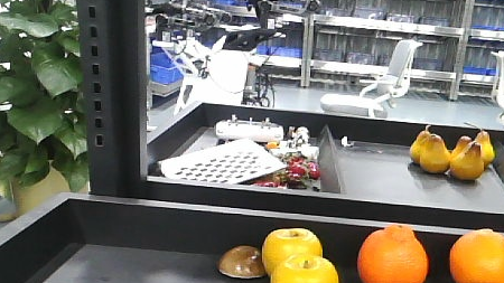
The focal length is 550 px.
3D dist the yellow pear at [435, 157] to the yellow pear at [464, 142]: 3.2 in
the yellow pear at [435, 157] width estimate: 2.6 in
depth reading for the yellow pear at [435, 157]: 52.8 in
